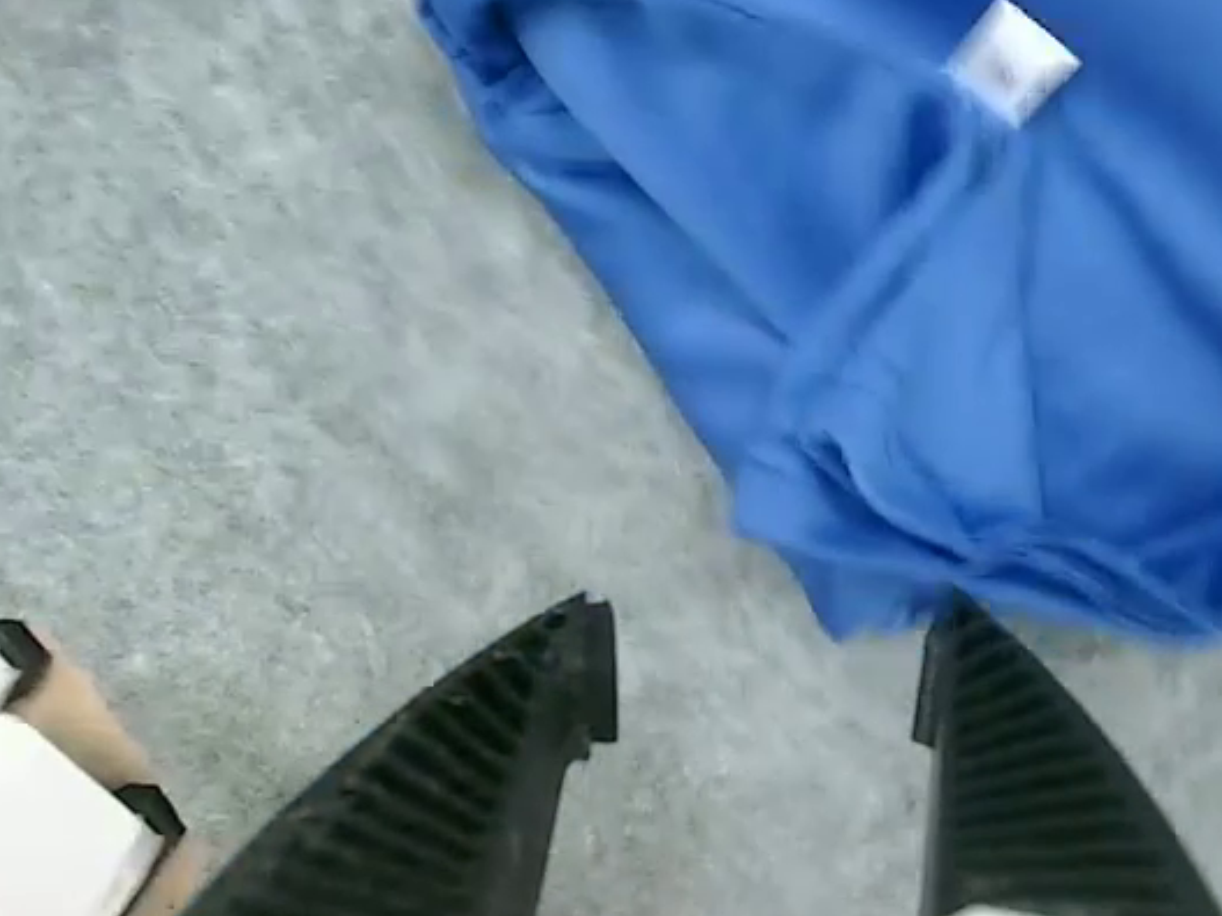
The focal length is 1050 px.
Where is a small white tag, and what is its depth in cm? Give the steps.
Location: (1009, 61)
Edge pixels: (975, 30), (1049, 97)
Apparent size = √((1049 - 975)² + (97 - 30)²) = 100 px
True size ≈ 1.9 cm
Distance from the camera = focal length · true size / apparent size = 1050 · 1.9 / 100 = 19.9 cm
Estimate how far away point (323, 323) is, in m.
0.217
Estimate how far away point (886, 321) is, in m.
0.205
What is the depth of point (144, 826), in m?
0.241
